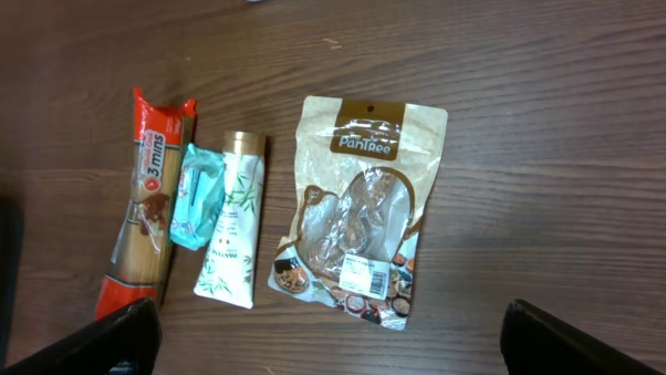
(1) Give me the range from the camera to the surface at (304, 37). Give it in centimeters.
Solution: Estimated at 43.3 centimeters.
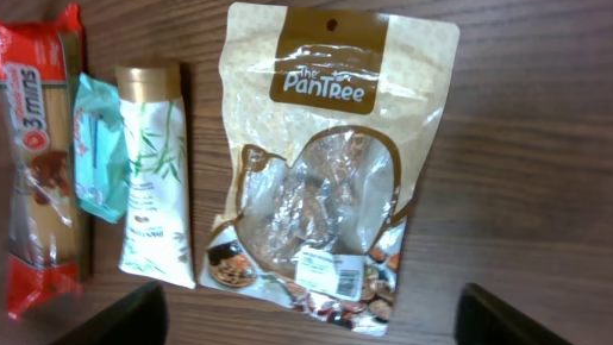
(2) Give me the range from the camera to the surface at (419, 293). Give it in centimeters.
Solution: Estimated at 29.3 centimeters.
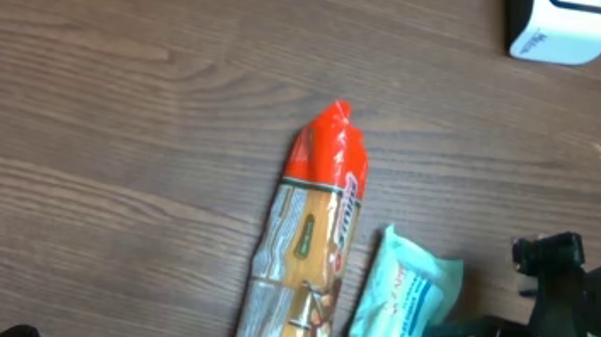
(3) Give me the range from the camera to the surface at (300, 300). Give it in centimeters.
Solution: Estimated at 39.5 centimeters.
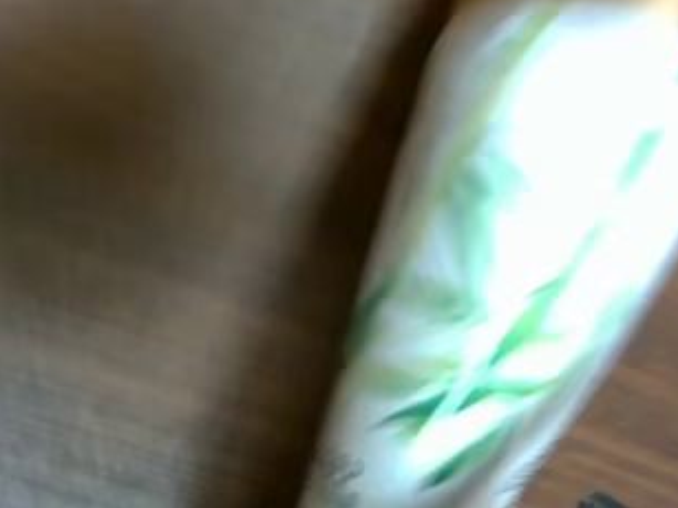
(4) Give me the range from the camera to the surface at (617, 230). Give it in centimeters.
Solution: Estimated at 10.6 centimeters.
